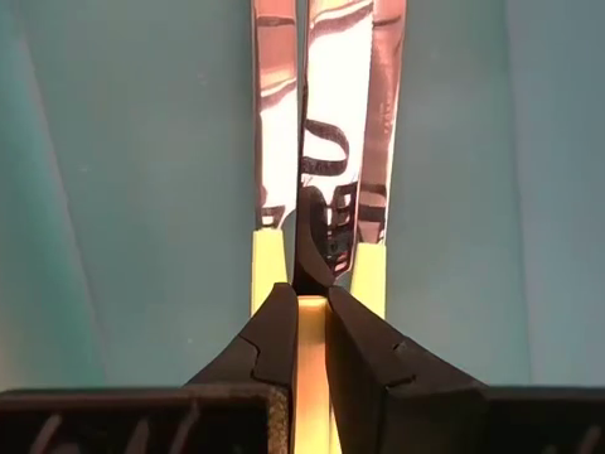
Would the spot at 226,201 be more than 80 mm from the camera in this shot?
Yes

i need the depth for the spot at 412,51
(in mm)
In this image, the depth of the spot at 412,51 is roughly 152 mm.

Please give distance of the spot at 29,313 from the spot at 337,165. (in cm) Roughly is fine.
The Euclidean distance from the spot at 29,313 to the spot at 337,165 measures 14 cm.

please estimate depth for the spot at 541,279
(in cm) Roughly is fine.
In camera coordinates, the spot at 541,279 has a depth of 17 cm.

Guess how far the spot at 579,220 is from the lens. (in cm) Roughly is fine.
The distance between the lens and the spot at 579,220 is 17 cm.

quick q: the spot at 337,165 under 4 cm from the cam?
No

